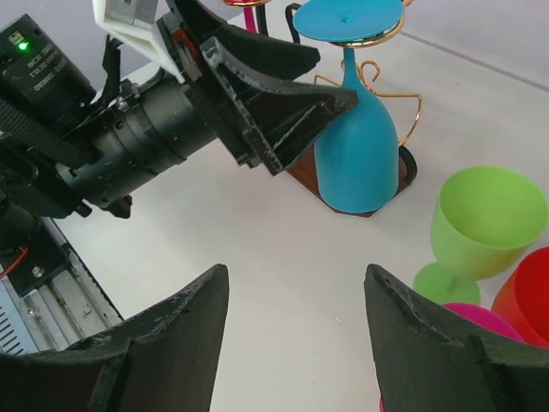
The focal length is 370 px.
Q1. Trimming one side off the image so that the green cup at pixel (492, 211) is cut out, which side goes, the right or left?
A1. Right.

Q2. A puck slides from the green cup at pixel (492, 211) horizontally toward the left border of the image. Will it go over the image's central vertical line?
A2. Yes.

